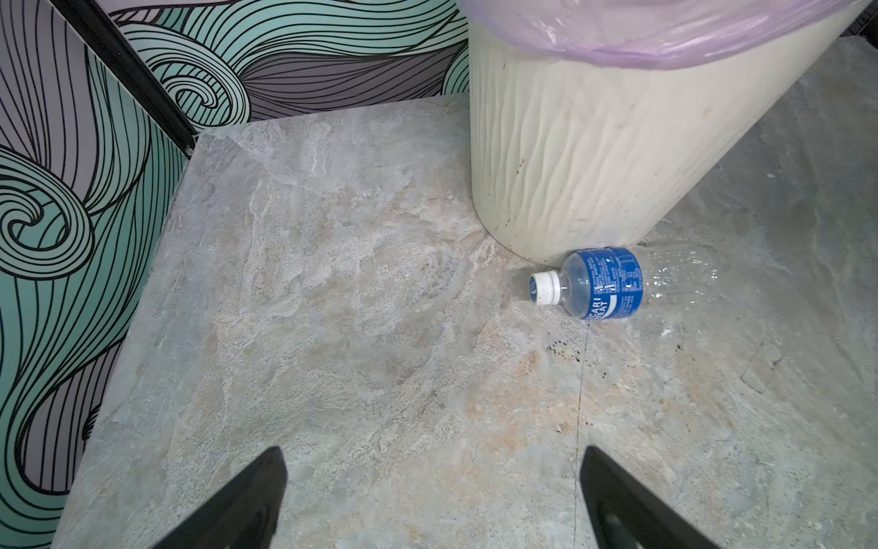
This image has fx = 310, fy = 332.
side shift to align with the bottle (mm): 155 right
side shift to align with the white cap (mm): 109 right
the bottle along-axis distance ahead of gripper (mm): 179
